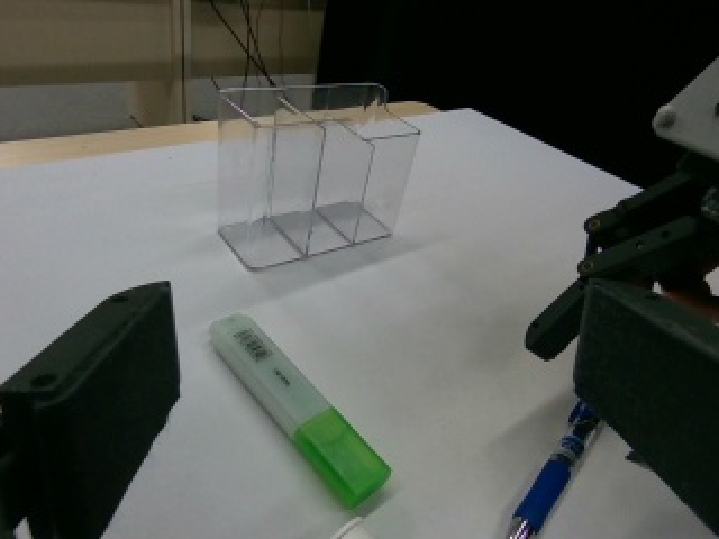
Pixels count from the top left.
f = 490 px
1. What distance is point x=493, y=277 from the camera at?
roughly 37.0 cm
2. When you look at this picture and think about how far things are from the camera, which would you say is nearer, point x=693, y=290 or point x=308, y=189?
point x=693, y=290
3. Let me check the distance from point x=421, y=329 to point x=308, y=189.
roughly 11.2 cm
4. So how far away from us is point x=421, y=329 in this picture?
roughly 30.8 cm
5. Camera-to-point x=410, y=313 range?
roughly 31.8 cm
